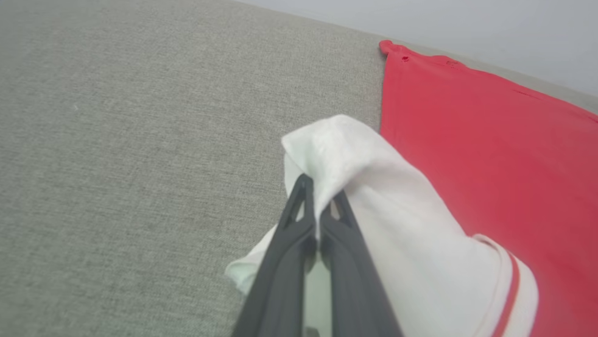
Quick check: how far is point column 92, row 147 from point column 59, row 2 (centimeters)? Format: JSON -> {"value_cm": 22.4}
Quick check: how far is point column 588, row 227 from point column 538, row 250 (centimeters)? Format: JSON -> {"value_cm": 6.0}
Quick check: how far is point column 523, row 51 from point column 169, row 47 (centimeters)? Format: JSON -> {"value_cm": 61.2}
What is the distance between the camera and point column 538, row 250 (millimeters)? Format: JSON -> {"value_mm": 177}
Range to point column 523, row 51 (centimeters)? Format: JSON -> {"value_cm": 51.8}
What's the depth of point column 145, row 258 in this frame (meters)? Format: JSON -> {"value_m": 0.153}
